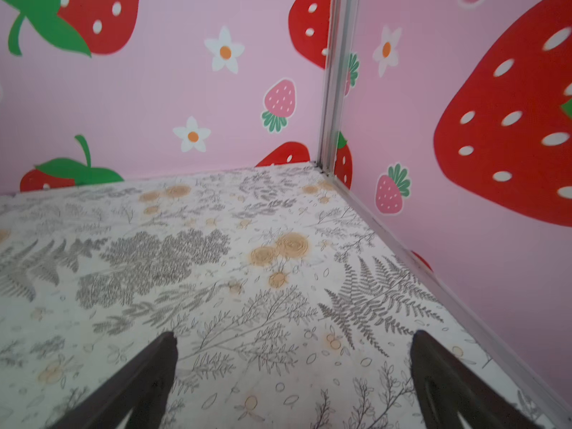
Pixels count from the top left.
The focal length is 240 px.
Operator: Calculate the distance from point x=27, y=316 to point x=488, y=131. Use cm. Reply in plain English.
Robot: Between point x=27, y=316 and point x=488, y=131, the distance is 46.2 cm.
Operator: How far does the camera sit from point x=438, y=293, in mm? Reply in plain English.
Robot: The z-distance from the camera to point x=438, y=293 is 256 mm.
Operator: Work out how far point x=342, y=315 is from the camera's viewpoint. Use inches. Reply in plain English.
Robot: Point x=342, y=315 has a depth from the camera of 9.1 in.
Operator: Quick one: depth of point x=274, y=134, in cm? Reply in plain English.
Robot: Point x=274, y=134 has a depth from the camera of 50.0 cm.
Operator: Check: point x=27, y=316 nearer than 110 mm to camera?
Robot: No.
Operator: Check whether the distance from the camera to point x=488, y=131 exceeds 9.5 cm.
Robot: Yes.
